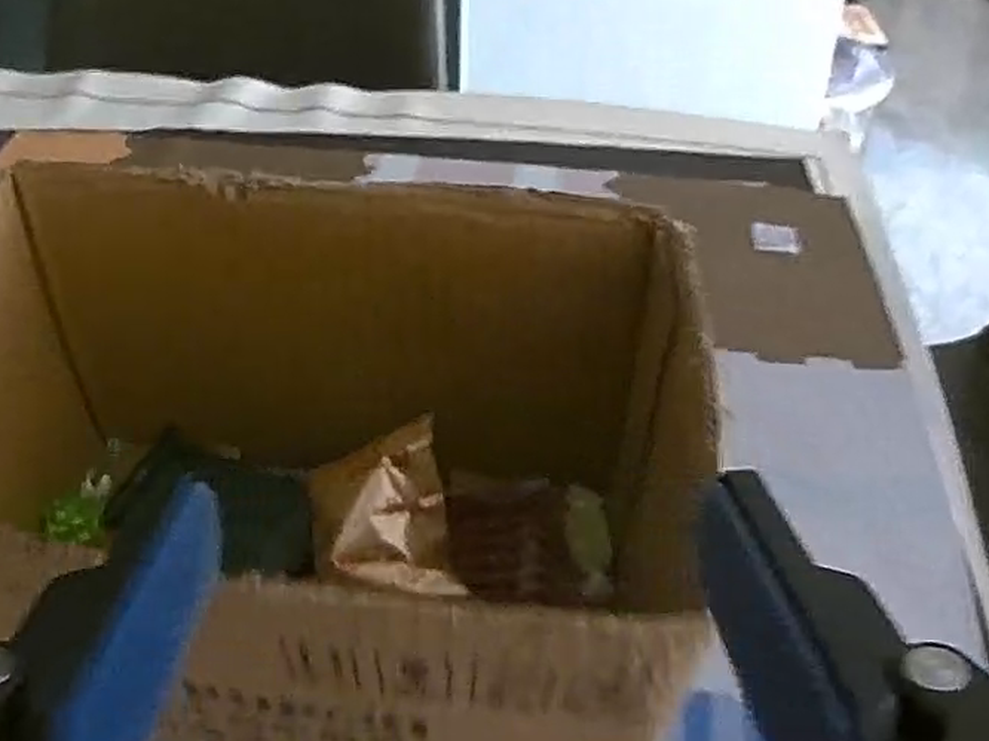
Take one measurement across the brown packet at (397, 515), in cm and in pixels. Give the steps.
True size ≈ 4.2 cm
Edges: (317, 532), (444, 506)
Size in pixels = √((444 - 317)² + (532 - 506)²) = 130 px
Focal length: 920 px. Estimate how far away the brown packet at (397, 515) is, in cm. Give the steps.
Distance from the camera = focal length · true size / size in pixels = 920 · 4.2 / 130 = 29.7 cm
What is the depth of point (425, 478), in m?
0.282
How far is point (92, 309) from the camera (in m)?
0.330
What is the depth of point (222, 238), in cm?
30.2
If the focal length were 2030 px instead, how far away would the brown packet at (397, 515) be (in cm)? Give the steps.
Distance from the camera = focal length · true size / size in pixels = 2030 · 4.2 / 130 = 65.6 cm
